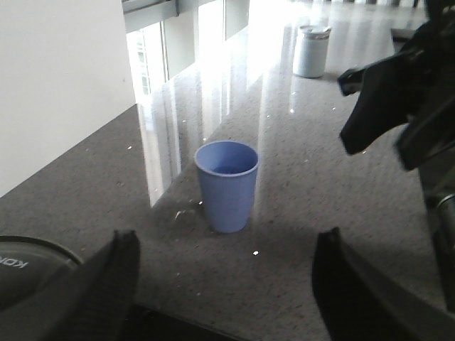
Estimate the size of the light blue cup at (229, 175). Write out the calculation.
True size ≈ 12.5 cm
Opposite edges: (223, 140), (240, 229)
Size in the image = √((240 - 223)² + (229 - 140)²) = 91 px
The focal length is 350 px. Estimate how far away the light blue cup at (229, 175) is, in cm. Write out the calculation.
Distance from the camera = focal length · true size / size in the image = 350 · 12.5 / 91 = 48.1 cm
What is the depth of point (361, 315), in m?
0.089
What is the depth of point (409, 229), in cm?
50.1
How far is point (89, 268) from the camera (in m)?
0.087
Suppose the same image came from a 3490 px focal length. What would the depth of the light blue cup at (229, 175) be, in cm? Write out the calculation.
Distance from the camera = focal length · true size / size in the image = 3490 · 12.5 / 91 = 479.4 cm
